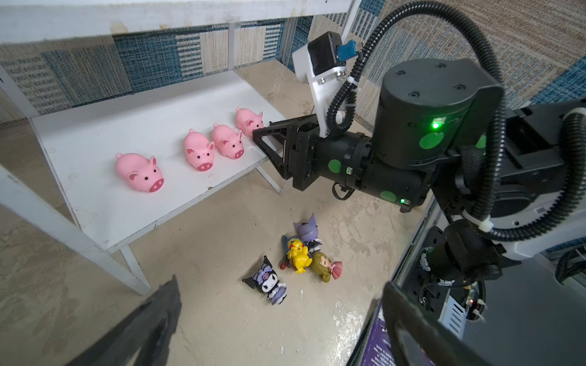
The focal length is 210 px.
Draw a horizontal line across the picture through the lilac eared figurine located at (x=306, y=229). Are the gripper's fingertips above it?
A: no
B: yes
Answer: A
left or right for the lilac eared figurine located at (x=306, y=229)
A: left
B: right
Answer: B
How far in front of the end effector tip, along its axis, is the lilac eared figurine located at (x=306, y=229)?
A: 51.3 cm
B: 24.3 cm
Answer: B
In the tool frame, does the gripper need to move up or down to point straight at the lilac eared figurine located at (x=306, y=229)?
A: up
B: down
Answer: B
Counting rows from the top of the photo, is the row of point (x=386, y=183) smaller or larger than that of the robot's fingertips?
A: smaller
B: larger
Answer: A
